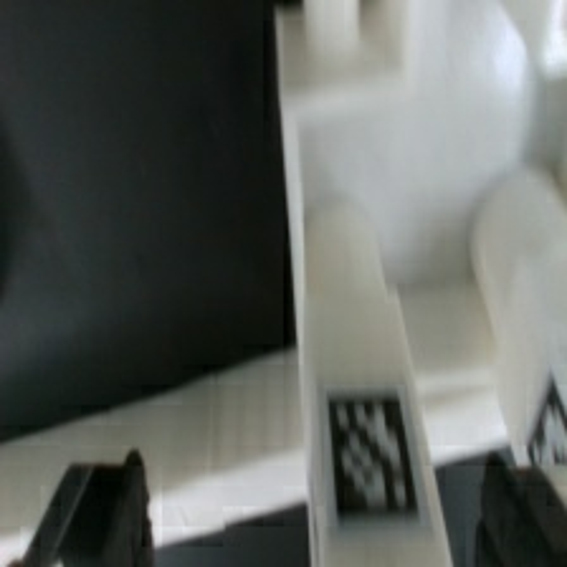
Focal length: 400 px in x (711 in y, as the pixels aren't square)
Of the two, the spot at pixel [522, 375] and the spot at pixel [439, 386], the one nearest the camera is the spot at pixel [522, 375].
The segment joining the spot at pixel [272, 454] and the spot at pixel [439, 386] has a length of 6.7 centimeters.
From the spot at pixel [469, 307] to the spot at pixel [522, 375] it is 3.3 centimeters.
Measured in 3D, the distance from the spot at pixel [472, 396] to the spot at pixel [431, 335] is 1.9 centimeters.
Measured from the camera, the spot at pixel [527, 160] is 15.0 centimeters away.
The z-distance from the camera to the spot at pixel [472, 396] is 15.1 centimeters.
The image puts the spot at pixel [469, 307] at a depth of 16.3 centimeters.
